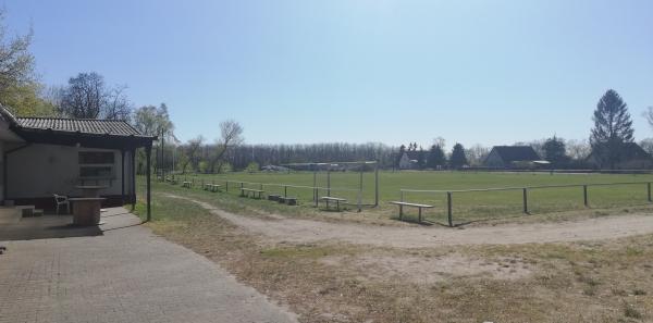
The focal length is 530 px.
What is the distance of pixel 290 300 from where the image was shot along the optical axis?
655 centimetres

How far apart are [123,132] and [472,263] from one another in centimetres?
1660

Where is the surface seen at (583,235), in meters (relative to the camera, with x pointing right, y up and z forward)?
(6.13, -1.76, 12.54)

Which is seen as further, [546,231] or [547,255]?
[546,231]

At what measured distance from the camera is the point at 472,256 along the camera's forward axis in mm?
9398

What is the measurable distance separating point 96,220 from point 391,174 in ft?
218

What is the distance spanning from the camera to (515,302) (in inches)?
244

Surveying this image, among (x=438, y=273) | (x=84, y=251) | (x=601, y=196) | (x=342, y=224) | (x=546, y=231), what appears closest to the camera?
(x=438, y=273)

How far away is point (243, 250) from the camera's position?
1057 cm

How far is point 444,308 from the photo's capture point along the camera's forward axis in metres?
6.04

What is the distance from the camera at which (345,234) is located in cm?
1371

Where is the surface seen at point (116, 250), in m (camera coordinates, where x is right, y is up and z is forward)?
(-4.18, -1.78, 10.50)

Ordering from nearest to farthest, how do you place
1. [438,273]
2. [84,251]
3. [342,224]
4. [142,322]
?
1. [142,322]
2. [438,273]
3. [84,251]
4. [342,224]

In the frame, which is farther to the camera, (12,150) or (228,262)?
(12,150)

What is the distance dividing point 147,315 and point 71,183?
17.0 meters

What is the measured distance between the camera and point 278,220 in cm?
1741

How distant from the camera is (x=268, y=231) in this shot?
14.4 meters

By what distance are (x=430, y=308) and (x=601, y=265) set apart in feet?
12.8

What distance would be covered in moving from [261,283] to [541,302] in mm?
3682

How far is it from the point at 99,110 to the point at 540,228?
178 ft

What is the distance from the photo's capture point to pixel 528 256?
9.21 metres

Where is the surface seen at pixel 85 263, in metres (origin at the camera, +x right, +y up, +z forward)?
(-4.13, -1.75, 9.02)

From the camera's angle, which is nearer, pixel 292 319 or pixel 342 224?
pixel 292 319
